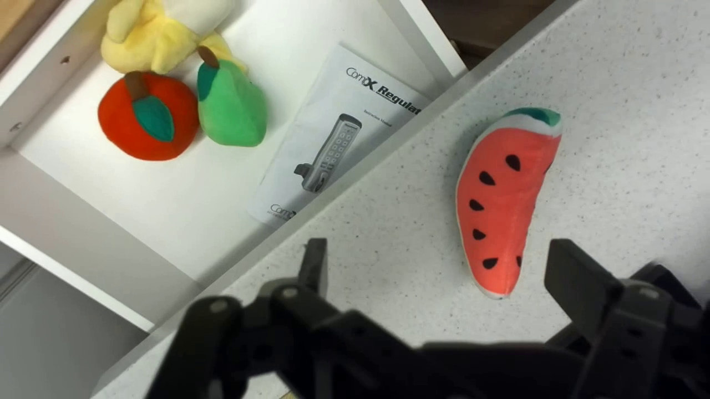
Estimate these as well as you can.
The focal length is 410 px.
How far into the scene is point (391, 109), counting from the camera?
42.3 centimetres
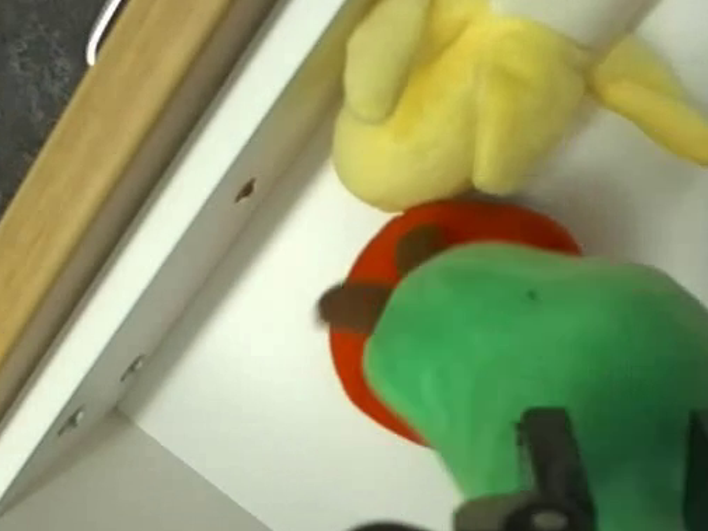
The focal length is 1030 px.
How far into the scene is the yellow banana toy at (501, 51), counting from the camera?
27.5 centimetres
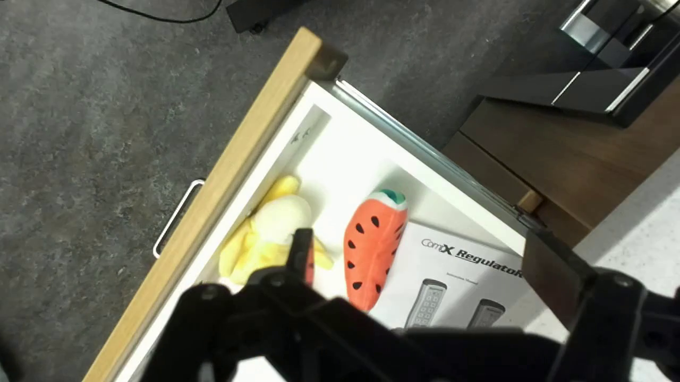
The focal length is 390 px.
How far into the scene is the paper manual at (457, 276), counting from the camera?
41.2 centimetres
